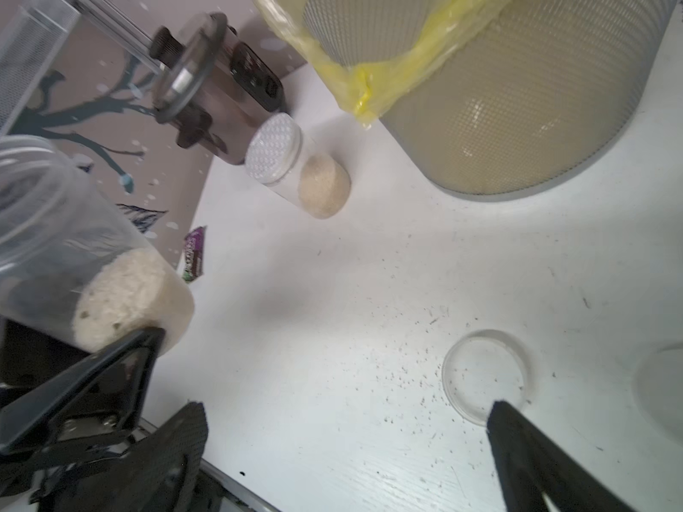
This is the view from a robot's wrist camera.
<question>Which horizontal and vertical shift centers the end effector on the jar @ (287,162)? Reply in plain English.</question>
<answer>You'd go 7.1 cm to the left and 2.6 cm up.</answer>
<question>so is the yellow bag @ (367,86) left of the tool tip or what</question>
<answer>no</answer>
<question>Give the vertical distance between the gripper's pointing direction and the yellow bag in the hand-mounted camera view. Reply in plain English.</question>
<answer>About 9.4 cm up.</answer>
